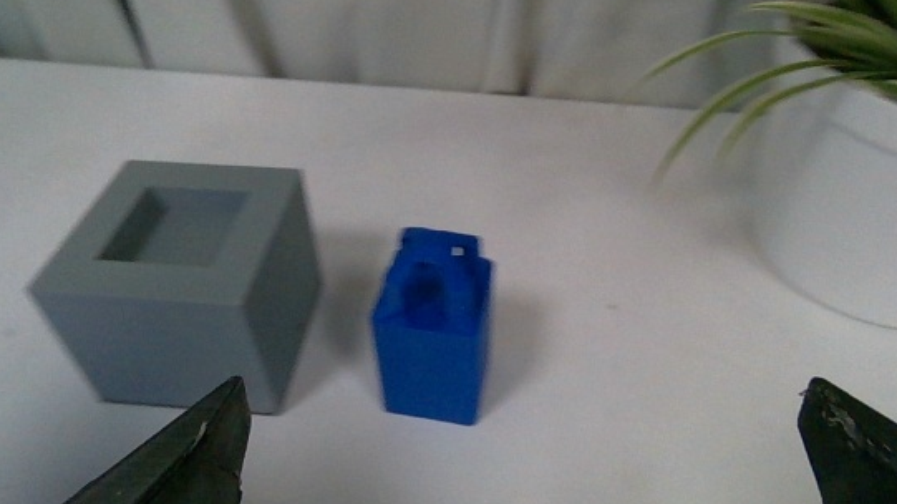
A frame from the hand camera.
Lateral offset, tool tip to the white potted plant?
183 mm to the right.
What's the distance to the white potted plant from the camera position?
302 mm.
